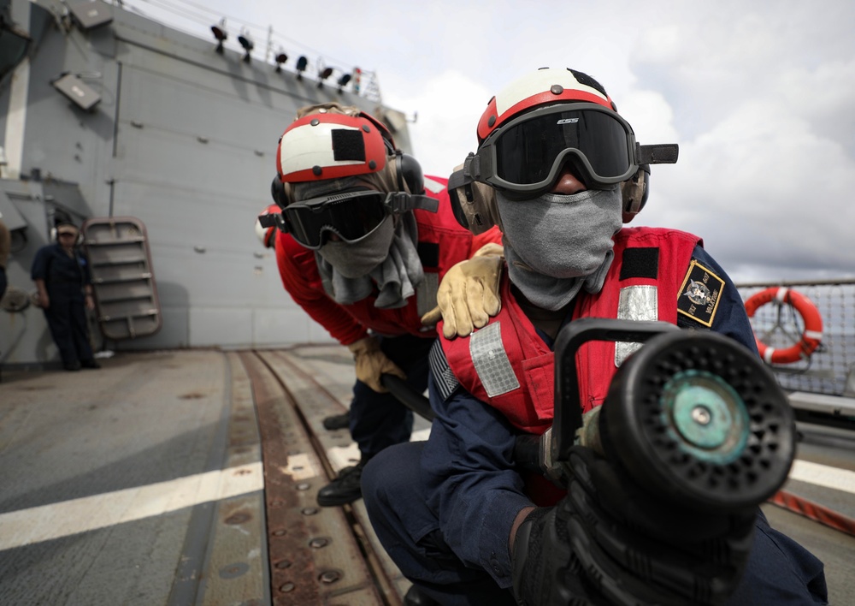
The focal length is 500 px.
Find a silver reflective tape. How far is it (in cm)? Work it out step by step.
Position in the image: (636, 311)
Edges: (617, 365), (645, 286)
Size in the image = √((645 − 617)² + (365 − 286)²) = 84 px
Real size ≈ 11.8 cm
Depth = focal length × real size ÷ size in the image = 500 × 11.8 ÷ 84 = 70.2 cm
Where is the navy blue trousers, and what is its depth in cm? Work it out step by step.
Position in the image: (386, 407)
Edges: (362, 460), (417, 336)
Size in the image = √((417 − 362)² + (460 − 336)²) = 136 px
Real size ≈ 39.1 cm
Depth = focal length × real size ÷ size in the image = 500 × 39.1 ÷ 136 = 143.8 cm
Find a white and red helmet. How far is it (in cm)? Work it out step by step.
Position in the image: (541, 95)
Edges: (478, 121), (596, 81)
Size in the image = √((596 − 478)² + (121 − 81)²) = 125 px
Real size ≈ 18.9 cm
Depth = focal length × real size ÷ size in the image = 500 × 18.9 ÷ 125 = 75.6 cm
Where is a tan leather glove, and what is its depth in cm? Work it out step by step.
Position in the image: (468, 294)
Edges: (442, 333), (500, 245)
Size in the image = √((500 − 442)² + (333 − 245)²) = 105 px
Real size ≈ 17.6 cm
Depth = focal length × real size ÷ size in the image = 500 × 17.6 ÷ 105 = 83.8 cm
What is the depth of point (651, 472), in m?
0.388
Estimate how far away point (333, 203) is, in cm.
106.4
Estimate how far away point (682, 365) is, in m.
0.414
